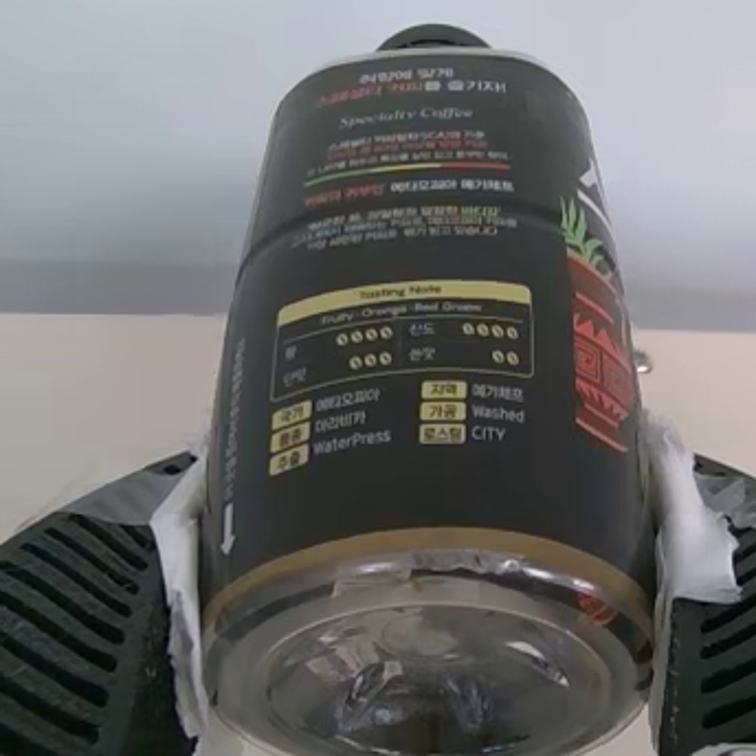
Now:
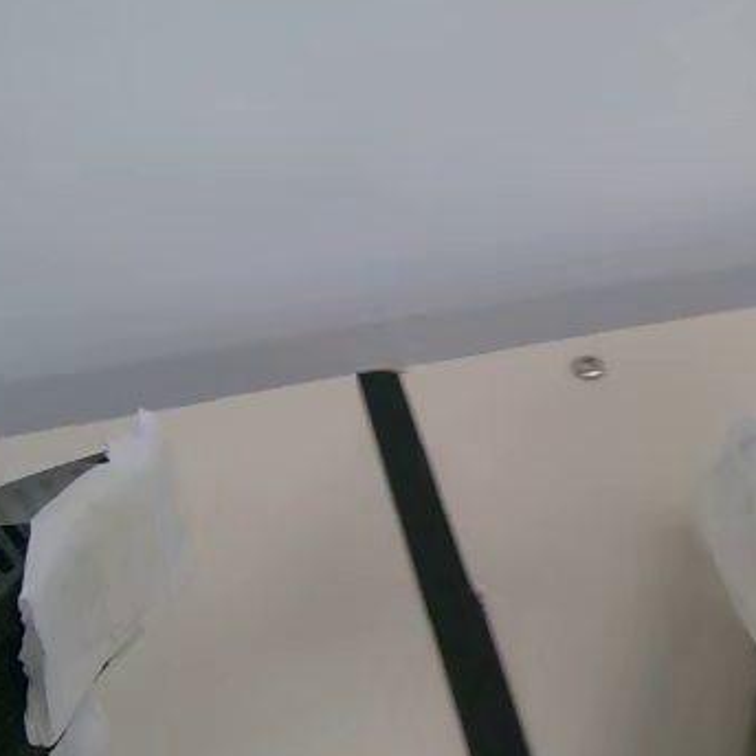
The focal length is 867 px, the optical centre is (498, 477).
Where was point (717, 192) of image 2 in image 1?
out of view
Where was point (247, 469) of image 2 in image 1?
hidden
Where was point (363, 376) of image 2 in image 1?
hidden
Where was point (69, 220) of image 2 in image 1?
[97, 84]
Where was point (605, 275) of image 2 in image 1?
[650, 275]
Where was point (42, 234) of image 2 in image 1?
[64, 93]
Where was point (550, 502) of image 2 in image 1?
hidden
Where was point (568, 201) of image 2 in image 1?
[633, 186]
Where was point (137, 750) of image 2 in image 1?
hidden
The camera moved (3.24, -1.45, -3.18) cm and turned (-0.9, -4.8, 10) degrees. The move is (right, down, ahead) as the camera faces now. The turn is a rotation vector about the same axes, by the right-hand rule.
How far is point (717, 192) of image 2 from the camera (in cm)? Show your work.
In image 1: out of view, so can't triangulate
Depth ≈ 40.5 cm
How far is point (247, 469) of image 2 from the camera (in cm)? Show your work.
In image 1: hidden, so can't triangulate
Depth ≈ 32.1 cm
